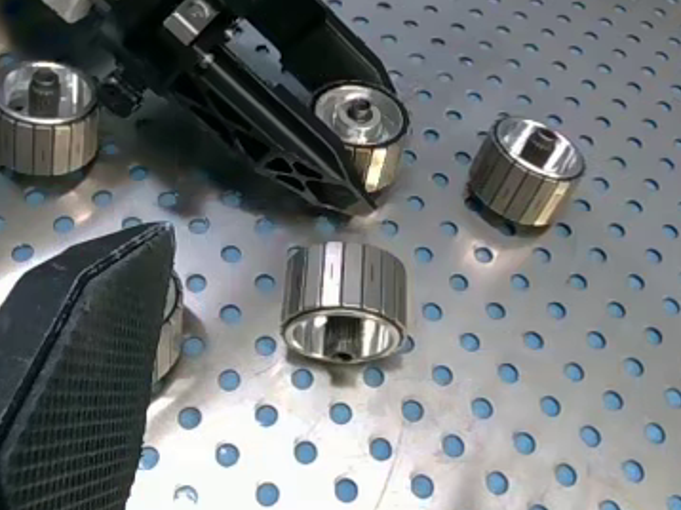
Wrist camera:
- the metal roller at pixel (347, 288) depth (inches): 8
